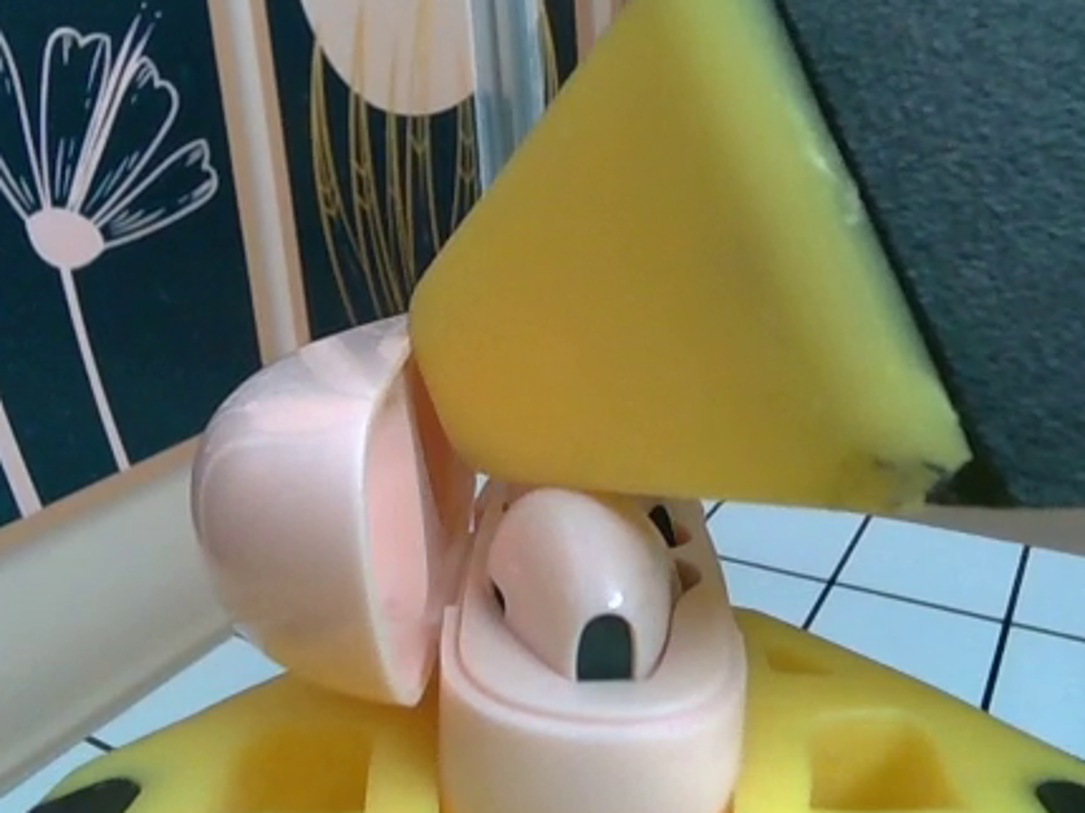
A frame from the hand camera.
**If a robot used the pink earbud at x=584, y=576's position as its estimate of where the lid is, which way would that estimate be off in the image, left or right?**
right

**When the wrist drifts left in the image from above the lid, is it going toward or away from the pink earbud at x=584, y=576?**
away from

